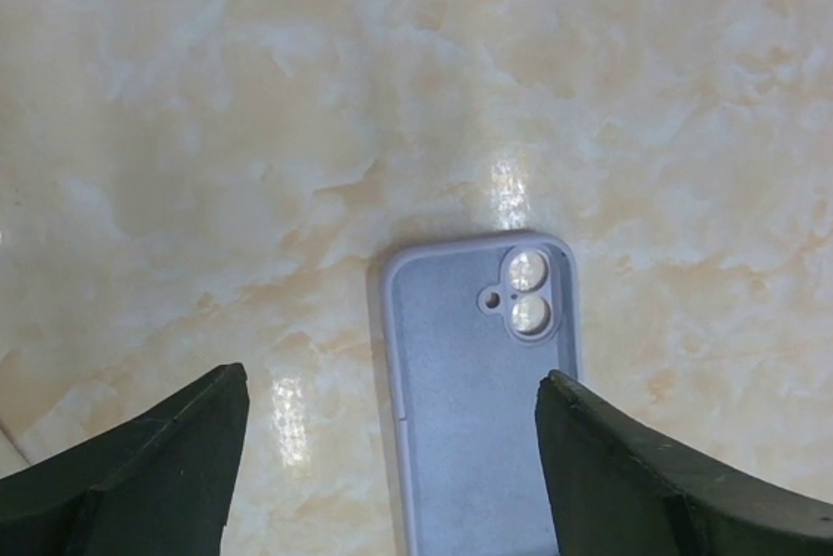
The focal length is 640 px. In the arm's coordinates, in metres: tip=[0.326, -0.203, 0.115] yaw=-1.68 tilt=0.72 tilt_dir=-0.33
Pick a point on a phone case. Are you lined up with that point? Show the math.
Phone case: pixel (469, 369)
Spot straight below the gripper: (337, 310)
Error right in the picture ≈ 0.053 m
Error up in the picture ≈ -0.026 m
Picture right, in the arm's axes = (cos(yaw), sin(yaw)) = (cos(-1.68), sin(-1.68)) = (-0.109, -0.994)
Picture up, in the arm's axes = (-sin(yaw), cos(yaw)) = (0.994, -0.109)
Move = error right × picture right + error up × picture up = 0.053 × (-0.109, -0.994) + (-0.026) × (0.994, -0.109) = (-0.032, -0.050) m
Goal = tip + move = (0.326, -0.203) + (-0.032, -0.050) = (0.294, -0.253) m
Distance to move = √((-0.032)² + (-0.050)²) = 0.059 m
Lined up (within 0.02 m)? 0.059 ≥ 0.02, so no
